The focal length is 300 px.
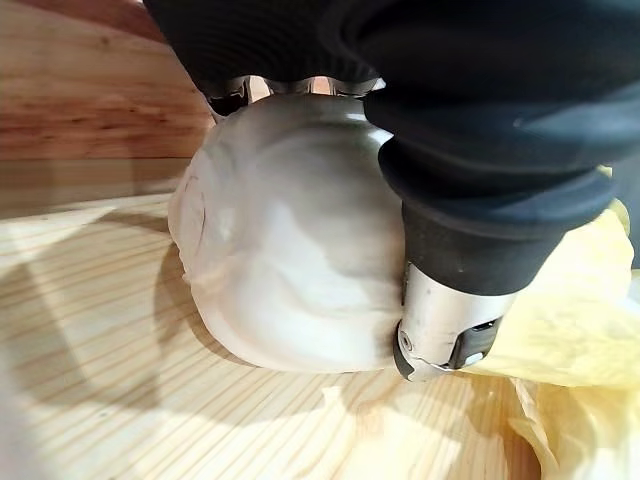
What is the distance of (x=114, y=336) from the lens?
0.108 m

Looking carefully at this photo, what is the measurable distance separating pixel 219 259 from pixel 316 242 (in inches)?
1.51

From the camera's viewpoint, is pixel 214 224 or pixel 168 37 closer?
pixel 168 37

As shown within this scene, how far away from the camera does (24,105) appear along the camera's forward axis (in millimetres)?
121

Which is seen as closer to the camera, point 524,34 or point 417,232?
point 524,34

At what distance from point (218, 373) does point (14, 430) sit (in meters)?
0.058

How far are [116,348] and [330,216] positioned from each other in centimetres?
9.0

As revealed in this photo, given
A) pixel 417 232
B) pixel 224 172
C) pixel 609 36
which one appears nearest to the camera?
pixel 609 36

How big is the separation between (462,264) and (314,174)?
4.8 centimetres

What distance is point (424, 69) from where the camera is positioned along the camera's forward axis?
0.049 m

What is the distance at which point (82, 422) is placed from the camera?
9.2cm

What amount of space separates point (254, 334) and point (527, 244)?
0.077m

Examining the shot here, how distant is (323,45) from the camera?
68mm

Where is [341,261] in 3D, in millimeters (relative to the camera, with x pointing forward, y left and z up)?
(83, -3, -3)

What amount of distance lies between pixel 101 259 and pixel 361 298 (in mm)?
104

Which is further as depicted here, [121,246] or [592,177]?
[121,246]

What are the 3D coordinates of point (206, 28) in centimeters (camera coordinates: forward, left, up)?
(6.7, 2.7, 4.9)

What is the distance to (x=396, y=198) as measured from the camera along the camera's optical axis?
0.274 ft

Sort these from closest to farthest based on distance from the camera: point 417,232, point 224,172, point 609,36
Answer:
point 609,36 < point 417,232 < point 224,172

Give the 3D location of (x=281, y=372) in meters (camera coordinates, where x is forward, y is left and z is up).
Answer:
(0.131, 0.021, -0.053)

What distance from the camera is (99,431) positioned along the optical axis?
9.3 cm

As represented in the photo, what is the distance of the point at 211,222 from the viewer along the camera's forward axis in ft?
0.349

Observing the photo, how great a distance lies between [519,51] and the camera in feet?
0.139
